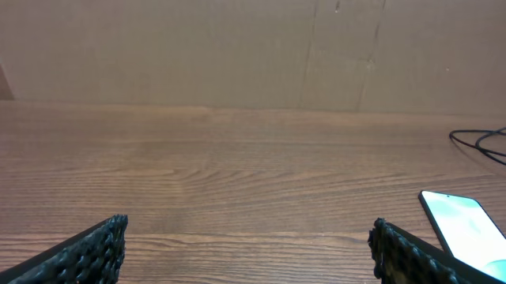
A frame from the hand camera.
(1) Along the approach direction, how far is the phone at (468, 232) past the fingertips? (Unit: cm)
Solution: ~15.8 cm
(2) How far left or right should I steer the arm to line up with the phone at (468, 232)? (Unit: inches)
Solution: 10.3 in right
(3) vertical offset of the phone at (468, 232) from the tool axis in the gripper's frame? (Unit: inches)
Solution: 6.3 in down
